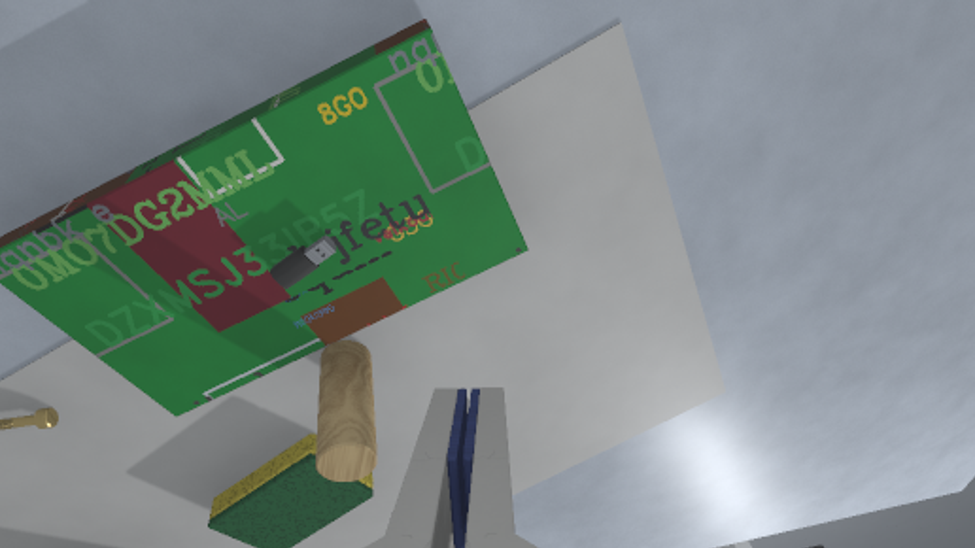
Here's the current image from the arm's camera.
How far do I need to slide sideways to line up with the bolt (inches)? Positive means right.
-9.8
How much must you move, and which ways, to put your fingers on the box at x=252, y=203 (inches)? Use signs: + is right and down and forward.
[-4.2, -1.0, +5.7]
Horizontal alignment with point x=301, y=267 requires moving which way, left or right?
left
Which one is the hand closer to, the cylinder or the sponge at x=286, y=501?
cylinder
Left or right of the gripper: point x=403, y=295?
left
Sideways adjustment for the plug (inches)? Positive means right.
-3.4
